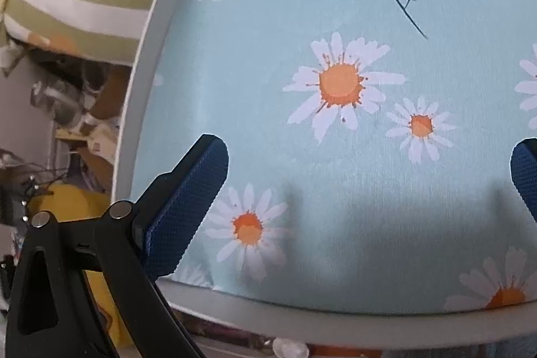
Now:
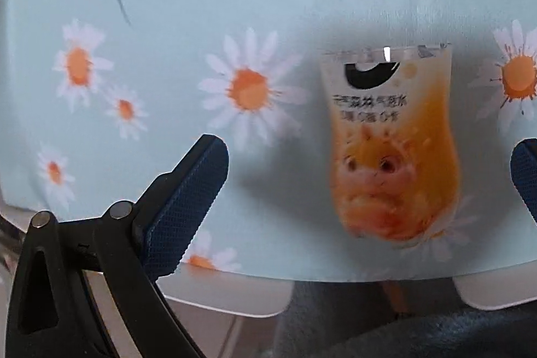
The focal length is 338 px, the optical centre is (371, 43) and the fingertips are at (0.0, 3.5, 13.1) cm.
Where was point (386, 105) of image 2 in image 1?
out of view
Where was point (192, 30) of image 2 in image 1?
[501, 41]
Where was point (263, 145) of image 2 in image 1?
out of view
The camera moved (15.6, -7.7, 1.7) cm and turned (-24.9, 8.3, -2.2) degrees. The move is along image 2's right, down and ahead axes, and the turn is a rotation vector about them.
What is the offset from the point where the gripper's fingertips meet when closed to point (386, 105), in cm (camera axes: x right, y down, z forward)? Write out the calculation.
Match in image 1: out of view, so can't triangulate
Depth ~ 12.3 cm
Right of the camera = (x - centre x) * depth / focal length = (386 - 371) * 12.3 / 338 = 0.5 cm
Down from the camera = (y - centre y) * depth / focal length = (105 - 43) * 12.3 / 338 = 2.3 cm
Offset = (right, down, depth) - fingertips = (0.5, 2.3, 12.3) - (0.0, 3.5, 13.1) = (0.5, -1.2, -0.8) cm
Between the fingers? maybe
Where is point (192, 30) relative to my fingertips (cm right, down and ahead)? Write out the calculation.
Match in image 1: (501, 41)
Lens distortion: too large to triangulate
Depth ~ 17.2 cm
Right of the camera ~ -10.1 cm
Down from the camera ~ -0.7 cm
Offset = (right, down, depth) - fingertips = (-10.1, -0.7, 17.2) - (0.0, 3.5, 13.1) = (-10.1, -4.2, 4.1) cm
Between the fingers? no
